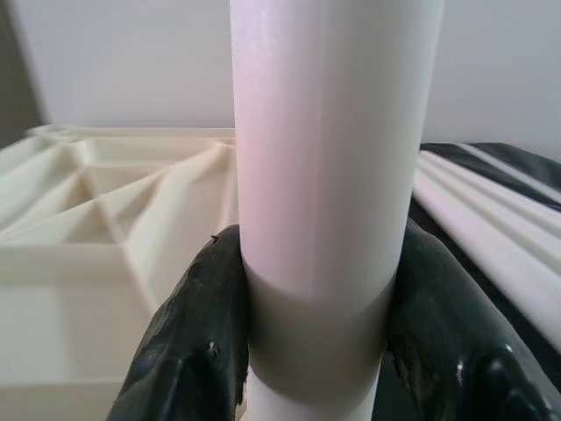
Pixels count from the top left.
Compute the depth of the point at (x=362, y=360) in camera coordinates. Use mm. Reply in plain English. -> The range from the camera to the point at (x=362, y=360) is 73 mm.
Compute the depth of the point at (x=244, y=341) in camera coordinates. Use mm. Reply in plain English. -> The range from the camera to the point at (x=244, y=341) is 68 mm.
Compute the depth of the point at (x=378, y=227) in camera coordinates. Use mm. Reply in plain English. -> The range from the camera to the point at (x=378, y=227) is 61 mm.
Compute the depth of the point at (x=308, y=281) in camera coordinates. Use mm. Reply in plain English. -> The range from the camera to the point at (x=308, y=281) is 63 mm.
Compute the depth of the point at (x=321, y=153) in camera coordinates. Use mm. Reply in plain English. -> The range from the camera to the point at (x=321, y=153) is 57 mm.
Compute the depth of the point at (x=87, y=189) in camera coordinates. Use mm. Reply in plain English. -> The range from the camera to the point at (x=87, y=189) is 376 mm.
